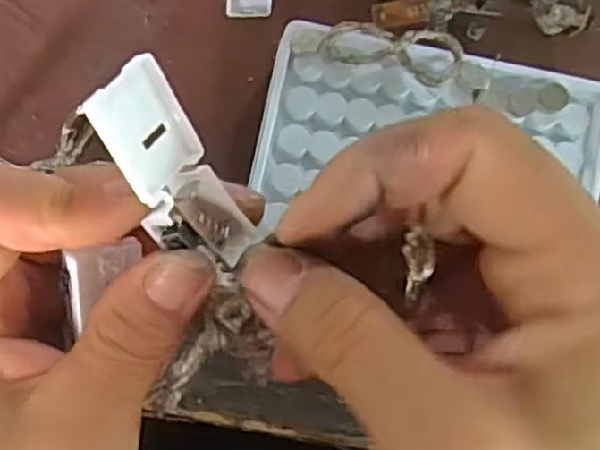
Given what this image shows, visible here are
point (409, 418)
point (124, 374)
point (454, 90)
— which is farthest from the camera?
point (454, 90)

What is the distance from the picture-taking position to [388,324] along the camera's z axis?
0.15 metres

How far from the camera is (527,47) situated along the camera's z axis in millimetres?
342

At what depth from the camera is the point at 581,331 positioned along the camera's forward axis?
0.488 ft

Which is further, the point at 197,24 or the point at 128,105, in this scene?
the point at 197,24

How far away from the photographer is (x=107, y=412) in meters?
0.17

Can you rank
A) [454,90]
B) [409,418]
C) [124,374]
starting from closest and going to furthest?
[409,418] < [124,374] < [454,90]

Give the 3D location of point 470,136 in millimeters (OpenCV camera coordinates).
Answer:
(32, -17, 150)

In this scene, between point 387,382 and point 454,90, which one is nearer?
point 387,382

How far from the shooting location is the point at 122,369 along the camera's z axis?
0.17 meters

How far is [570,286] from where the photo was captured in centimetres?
14.9

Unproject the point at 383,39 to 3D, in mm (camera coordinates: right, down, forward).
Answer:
(30, -70, 283)

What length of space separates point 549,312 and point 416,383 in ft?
0.10

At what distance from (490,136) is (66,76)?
0.21m

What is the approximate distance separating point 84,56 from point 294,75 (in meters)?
0.10

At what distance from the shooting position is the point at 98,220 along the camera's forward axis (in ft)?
0.51

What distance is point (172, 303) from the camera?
6.42 inches

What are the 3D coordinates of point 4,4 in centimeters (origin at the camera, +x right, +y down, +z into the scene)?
(-13.3, -10.0, 30.6)

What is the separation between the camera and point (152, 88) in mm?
152

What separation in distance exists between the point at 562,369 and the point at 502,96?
6.62 inches

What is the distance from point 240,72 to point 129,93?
0.575 feet

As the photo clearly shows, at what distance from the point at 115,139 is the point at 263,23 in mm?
190
